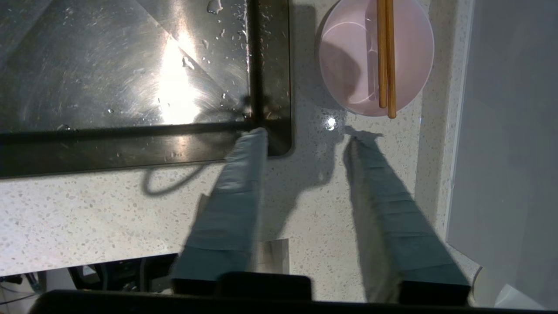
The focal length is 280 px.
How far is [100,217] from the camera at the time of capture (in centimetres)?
28.8

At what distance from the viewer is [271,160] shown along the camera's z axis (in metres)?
0.313

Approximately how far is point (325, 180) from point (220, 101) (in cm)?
25.5

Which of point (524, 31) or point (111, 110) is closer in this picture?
point (524, 31)

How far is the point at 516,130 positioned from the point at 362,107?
13.8 centimetres

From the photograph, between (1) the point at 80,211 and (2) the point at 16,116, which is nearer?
(1) the point at 80,211

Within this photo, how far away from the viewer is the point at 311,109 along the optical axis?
30.8cm

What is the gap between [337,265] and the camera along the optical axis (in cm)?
35.2

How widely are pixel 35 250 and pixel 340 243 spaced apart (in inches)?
12.91

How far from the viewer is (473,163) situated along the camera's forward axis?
0.296 meters

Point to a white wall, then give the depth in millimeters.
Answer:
(506, 130), 263 millimeters

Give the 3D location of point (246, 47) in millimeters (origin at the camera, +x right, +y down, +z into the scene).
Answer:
(-59, -188, 479)

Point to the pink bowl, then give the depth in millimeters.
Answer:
(349, 57), 300 millimeters

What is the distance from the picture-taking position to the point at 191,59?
46.7cm

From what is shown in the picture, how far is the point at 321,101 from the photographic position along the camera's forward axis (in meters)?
0.309

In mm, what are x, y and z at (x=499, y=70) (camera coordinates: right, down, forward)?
(211, -84, 267)

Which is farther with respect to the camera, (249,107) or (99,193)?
(249,107)

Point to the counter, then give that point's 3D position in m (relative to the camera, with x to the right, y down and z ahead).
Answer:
(86,209), at (-0.197, 0.053, 0.283)

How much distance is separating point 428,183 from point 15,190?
1.427 feet

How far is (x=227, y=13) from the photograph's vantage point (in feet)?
1.526
